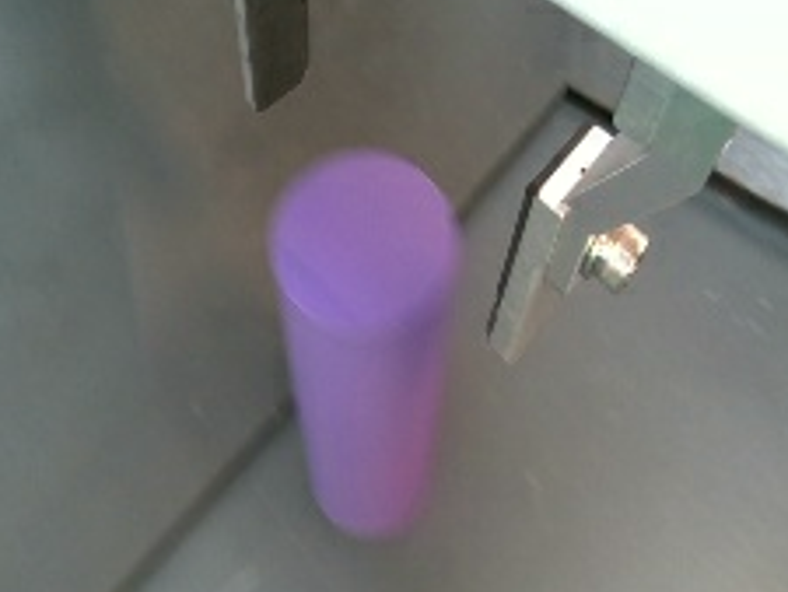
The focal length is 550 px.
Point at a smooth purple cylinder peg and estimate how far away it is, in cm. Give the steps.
Pixel: (365, 246)
Opposite edges: (288, 343), (446, 343)
Span in the image = 446 − 288 = 158 px
True span ≈ 4.5 cm
Distance = focal length × true span / span in the image = 550 × 4.5 / 158 = 15.7 cm
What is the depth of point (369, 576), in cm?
20.4
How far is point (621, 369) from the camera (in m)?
0.242
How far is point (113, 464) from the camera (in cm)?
19.5
